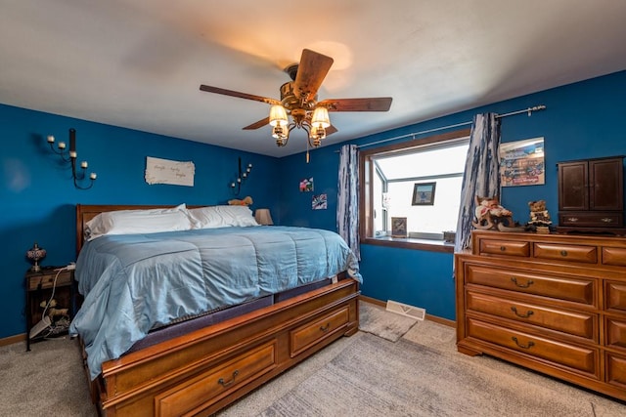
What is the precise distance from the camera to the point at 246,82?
2092 mm

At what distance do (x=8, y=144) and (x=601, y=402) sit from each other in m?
5.23

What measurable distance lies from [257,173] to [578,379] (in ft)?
14.5

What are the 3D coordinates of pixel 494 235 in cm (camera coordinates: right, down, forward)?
(152, 23, 219)

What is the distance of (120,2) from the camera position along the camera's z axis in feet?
4.24

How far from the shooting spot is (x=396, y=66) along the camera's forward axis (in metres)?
1.93

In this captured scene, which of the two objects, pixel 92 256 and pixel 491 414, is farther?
pixel 92 256

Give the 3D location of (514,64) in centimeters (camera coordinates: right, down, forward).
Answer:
(146, -104, 190)

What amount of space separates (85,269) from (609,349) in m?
3.84

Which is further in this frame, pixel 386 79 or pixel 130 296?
pixel 386 79

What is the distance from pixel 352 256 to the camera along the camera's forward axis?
271cm

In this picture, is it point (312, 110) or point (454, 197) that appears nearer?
point (312, 110)

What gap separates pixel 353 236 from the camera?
3609 mm

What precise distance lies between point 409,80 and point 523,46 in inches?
28.6

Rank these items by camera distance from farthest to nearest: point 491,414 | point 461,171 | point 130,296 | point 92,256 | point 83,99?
1. point 461,171
2. point 83,99
3. point 92,256
4. point 491,414
5. point 130,296

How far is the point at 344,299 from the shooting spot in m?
2.53

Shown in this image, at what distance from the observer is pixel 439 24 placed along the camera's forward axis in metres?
1.48

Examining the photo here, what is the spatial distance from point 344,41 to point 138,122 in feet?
8.69

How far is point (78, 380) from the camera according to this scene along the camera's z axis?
1.98 m

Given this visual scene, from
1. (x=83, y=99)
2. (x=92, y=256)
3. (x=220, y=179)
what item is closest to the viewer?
(x=92, y=256)

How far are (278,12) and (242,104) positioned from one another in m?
1.30

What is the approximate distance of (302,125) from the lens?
2.05 metres

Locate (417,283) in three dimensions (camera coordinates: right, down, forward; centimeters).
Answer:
(125, 90, 315)
